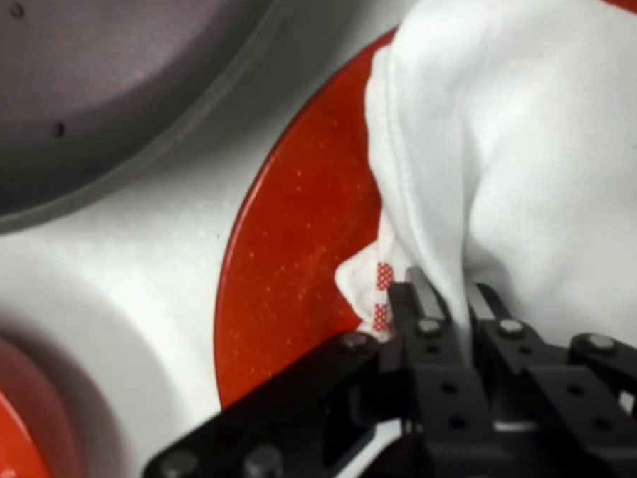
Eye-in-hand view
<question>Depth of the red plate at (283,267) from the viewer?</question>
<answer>Somewhere near 18.8cm.</answer>
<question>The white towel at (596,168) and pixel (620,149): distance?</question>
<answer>About 0.9cm apart.</answer>
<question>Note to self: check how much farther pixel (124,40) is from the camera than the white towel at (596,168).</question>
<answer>6.0cm farther.</answer>
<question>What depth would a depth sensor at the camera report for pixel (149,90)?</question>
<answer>Close to 20.7cm.</answer>
